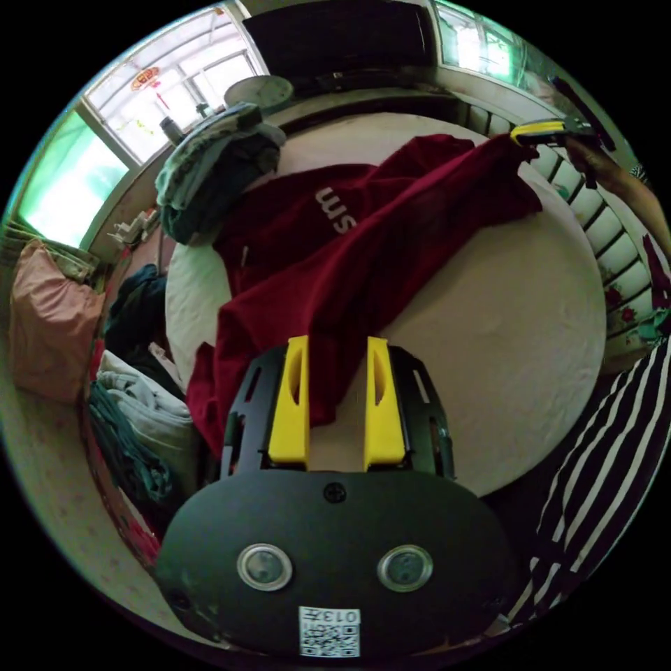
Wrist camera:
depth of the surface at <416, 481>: 4.8 centimetres
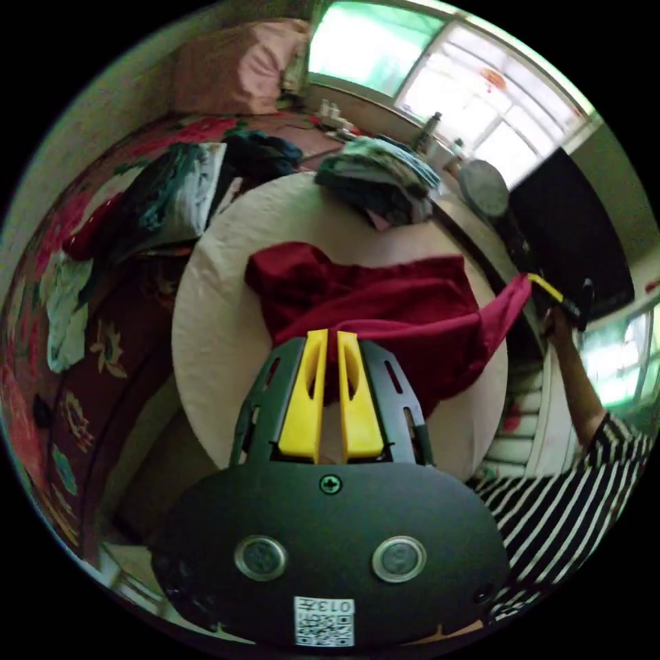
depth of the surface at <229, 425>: 32.0 centimetres
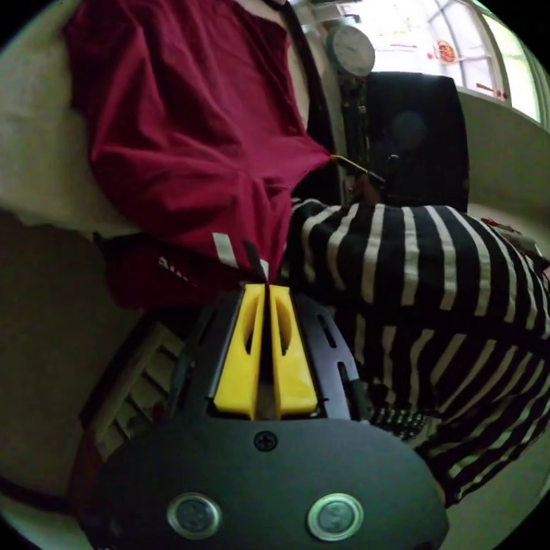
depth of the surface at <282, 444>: 4.2 centimetres
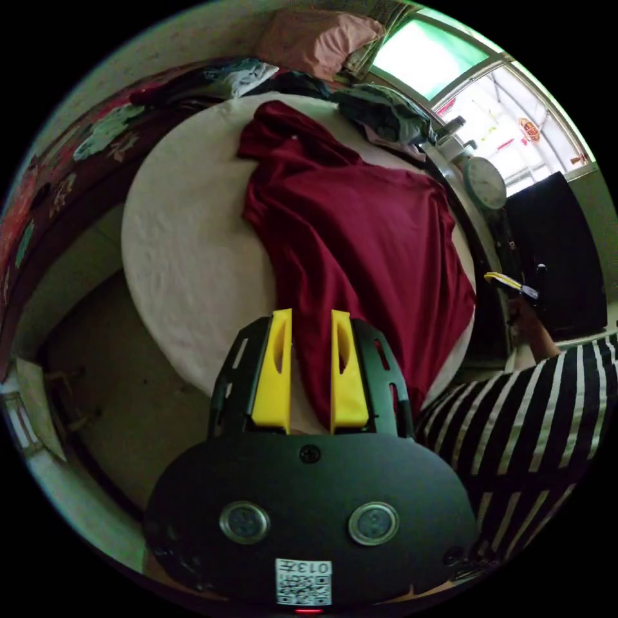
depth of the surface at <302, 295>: 22.4 centimetres
